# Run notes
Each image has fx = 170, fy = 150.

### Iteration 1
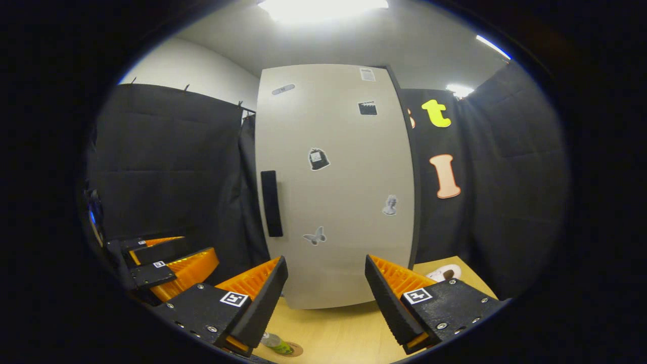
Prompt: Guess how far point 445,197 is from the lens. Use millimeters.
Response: 774

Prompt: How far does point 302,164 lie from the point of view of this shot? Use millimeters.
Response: 345

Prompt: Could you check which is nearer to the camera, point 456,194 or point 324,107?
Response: point 324,107

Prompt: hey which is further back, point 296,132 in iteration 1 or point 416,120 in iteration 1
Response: point 416,120 in iteration 1


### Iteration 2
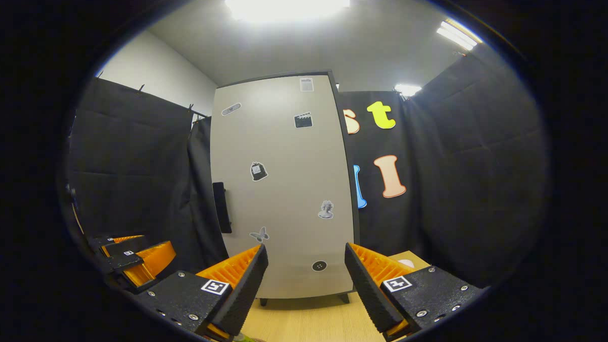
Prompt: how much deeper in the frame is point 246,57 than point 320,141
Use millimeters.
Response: 1284

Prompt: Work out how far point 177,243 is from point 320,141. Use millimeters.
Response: 1151

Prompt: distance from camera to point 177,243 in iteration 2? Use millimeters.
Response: 725

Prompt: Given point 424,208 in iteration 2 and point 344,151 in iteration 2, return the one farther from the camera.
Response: point 424,208 in iteration 2

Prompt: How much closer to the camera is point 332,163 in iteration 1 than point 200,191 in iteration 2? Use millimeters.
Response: 595

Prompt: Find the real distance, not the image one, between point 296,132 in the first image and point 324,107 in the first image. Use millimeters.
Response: 98

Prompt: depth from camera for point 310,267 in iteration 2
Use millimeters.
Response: 365

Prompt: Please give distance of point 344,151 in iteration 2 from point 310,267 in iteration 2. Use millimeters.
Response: 370

